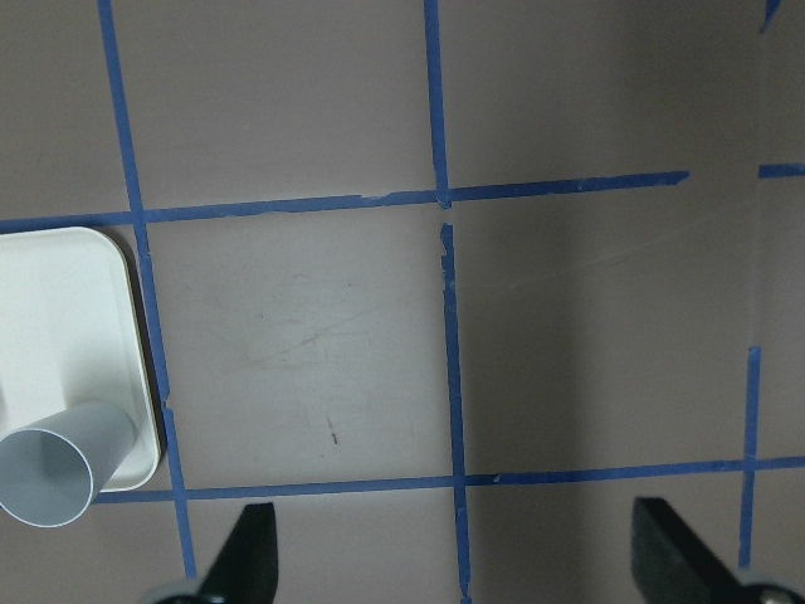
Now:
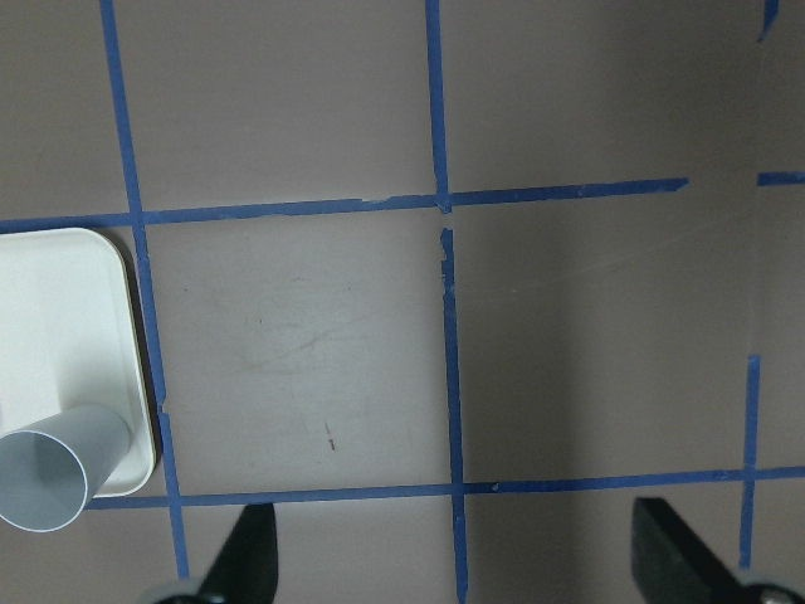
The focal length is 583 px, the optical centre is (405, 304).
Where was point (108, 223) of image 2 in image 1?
[109, 222]
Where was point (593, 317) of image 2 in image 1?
[593, 311]
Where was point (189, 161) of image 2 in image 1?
[188, 159]
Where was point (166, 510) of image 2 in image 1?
[172, 503]
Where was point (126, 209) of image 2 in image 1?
[127, 208]
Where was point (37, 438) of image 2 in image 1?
[42, 436]
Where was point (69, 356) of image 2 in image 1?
[73, 354]
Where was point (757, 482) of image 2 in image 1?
[757, 472]
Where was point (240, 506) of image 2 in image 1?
[242, 504]
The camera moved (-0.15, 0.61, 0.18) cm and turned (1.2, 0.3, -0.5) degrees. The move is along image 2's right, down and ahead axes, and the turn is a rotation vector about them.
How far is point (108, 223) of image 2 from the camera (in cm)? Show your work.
In image 1: (109, 222)
Lens distortion: small
With the camera's turn undone = (109, 222) rotated by (-1.2, -0.3, 0.5) degrees = (107, 232)
Disparity in y = 232 - 223 = 9 px, too small to triangulate
Depth: about 45.8 cm
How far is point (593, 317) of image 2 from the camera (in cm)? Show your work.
In image 1: (593, 311)
Lens distortion: small
With the camera's turn undone = (593, 311) rotated by (-1.2, -0.3, 0.5) degrees = (590, 325)
Disparity in y = 325 - 317 = 8 px, too small to triangulate
Depth: about 46.3 cm
